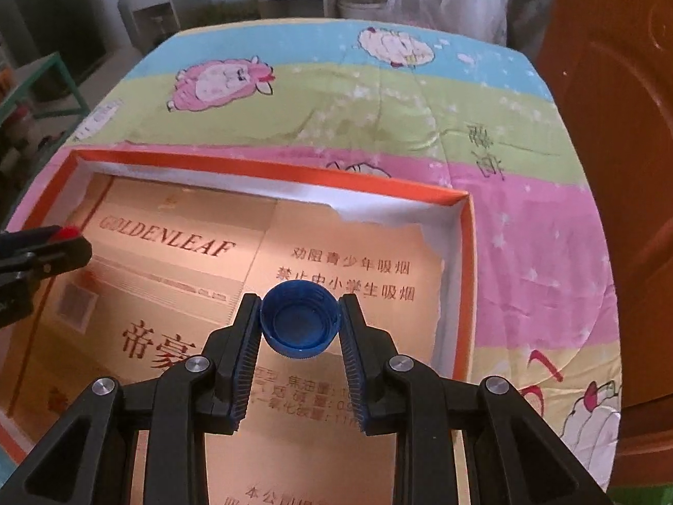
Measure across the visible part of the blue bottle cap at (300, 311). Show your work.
True span ≈ 3.0 cm
Opposite edges: (300, 279), (300, 359)
Span in pixels = 359 - 279 = 80 px
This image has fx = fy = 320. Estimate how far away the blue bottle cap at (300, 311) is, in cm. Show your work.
Distance from the camera = focal length · true span / span in pixels = 320 · 3.0 / 80 = 12.0 cm
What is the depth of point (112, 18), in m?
1.842
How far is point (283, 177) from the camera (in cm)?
18.2
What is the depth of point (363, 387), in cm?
6.9
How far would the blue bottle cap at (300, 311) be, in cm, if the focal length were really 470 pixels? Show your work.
Distance from the camera = focal length · true span / span in pixels = 470 · 3.0 / 80 = 17.6 cm
